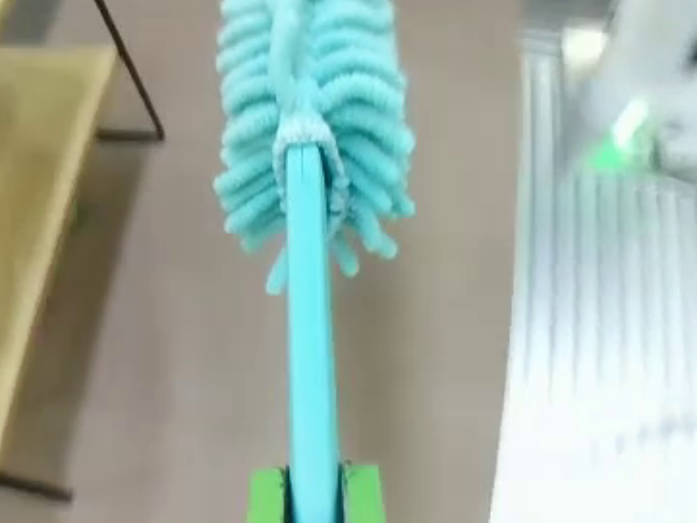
So how far away from us is the point at (x=524, y=371) in this picture in cm? -> 80.7
Which is the far one, the point at (x=251, y=342) or the point at (x=51, y=126)? -> point at (x=251, y=342)
Compute the depth of the point at (x=321, y=444) in camera coordinates. [cm] -> 14.1
How far from the camera would you say the point at (x=180, y=305) is in cm? -> 69.2
how far away is the point at (x=251, y=342) from the point at (x=51, y=126)
[cm] -> 28.2
depth from camera for the point at (x=211, y=442)
[cm] -> 63.8
How far back from the lens is the point at (x=491, y=282) in cm? -> 69.7
